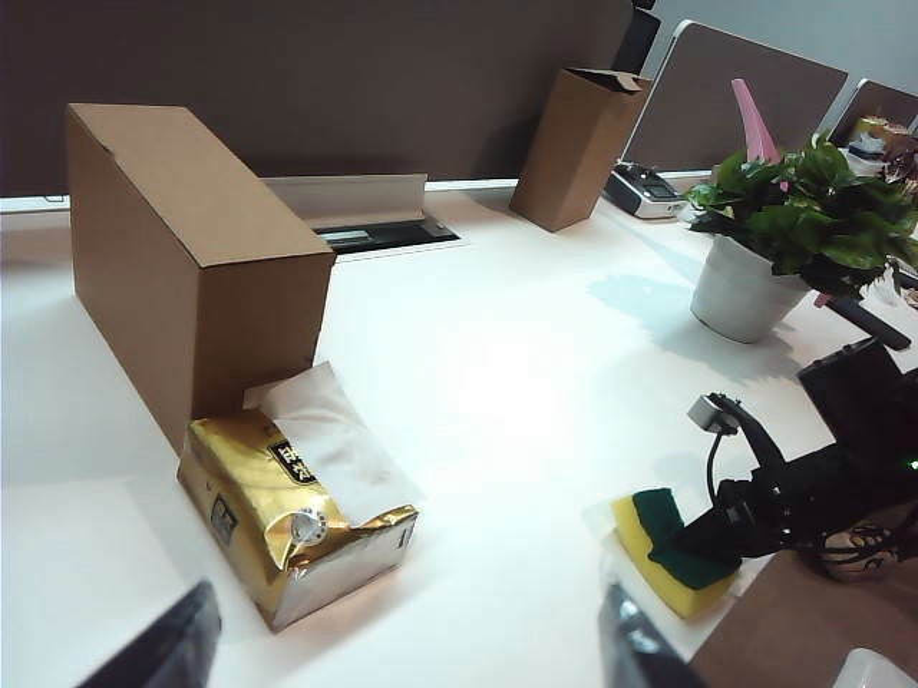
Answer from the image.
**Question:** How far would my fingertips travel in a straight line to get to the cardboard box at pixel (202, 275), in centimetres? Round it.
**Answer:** 33 cm

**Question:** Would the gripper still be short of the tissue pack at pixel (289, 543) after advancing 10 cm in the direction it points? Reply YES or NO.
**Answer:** YES

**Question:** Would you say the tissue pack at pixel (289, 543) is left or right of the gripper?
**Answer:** left

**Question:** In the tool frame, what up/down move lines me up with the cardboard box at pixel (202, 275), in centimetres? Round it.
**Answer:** 7 cm down

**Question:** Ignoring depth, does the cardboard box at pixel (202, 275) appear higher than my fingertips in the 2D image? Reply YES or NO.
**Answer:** YES

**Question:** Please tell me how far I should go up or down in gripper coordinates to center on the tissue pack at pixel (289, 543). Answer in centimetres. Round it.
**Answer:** 21 cm down

